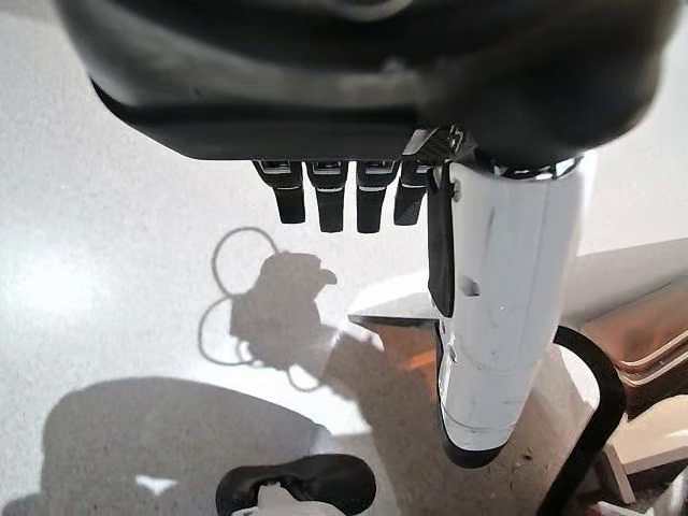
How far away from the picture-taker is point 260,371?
461 millimetres

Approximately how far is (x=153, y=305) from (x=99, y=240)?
114 mm

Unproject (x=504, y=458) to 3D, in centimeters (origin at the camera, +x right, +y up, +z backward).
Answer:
(21.7, -29.3, -50.0)

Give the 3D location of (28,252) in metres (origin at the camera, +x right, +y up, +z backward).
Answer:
(-0.409, 0.003, -0.436)

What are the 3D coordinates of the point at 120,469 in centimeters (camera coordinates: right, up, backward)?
(-26.3, -24.3, -39.4)

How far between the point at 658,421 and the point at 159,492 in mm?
732

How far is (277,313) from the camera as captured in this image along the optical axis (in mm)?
490

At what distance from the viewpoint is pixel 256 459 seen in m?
0.43

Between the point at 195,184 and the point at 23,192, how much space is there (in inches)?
8.27

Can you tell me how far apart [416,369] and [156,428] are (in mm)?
343

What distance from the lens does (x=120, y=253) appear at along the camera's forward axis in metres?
0.46

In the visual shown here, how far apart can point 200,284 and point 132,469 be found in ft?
0.73

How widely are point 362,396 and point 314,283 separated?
6.77 inches

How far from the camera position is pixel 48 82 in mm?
504

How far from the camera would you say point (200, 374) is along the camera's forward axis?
443mm

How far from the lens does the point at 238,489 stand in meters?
0.40

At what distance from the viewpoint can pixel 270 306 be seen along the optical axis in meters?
0.49

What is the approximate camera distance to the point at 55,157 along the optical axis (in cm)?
47.8
